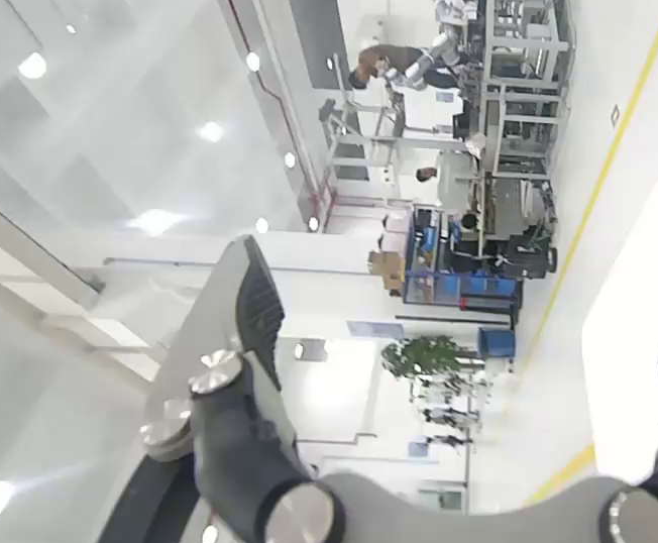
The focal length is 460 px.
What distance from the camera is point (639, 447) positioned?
0.622m

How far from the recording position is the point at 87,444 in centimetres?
589.1

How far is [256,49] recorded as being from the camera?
20.841 feet

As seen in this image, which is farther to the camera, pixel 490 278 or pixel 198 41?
pixel 198 41

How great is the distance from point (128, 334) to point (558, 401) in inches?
168.43

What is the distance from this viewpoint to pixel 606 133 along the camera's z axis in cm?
259.7

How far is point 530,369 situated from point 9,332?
475.6cm

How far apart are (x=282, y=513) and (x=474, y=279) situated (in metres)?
5.365

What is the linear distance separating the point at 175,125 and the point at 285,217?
7.508 ft

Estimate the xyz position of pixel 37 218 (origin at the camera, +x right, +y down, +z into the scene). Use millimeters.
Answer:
(-2216, -501, 4589)

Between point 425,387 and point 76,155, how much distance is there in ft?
15.724

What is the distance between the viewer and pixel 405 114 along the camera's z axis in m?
4.992

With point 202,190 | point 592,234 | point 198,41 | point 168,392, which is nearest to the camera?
point 168,392

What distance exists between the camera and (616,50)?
2.422 meters

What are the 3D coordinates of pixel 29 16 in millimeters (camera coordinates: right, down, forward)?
(-1839, -1693, 3478)

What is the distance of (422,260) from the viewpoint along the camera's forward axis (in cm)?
545.7

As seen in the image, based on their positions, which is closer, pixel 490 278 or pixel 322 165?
pixel 490 278

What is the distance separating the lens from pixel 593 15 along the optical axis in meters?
2.936

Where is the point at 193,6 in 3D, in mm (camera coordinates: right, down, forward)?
(-1335, -2750, 4961)

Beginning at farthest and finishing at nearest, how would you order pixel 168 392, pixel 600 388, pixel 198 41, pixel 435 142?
pixel 198 41 > pixel 435 142 > pixel 600 388 > pixel 168 392

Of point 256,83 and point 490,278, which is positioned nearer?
point 490,278

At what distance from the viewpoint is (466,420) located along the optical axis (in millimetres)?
6433

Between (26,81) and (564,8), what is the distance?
15.317ft
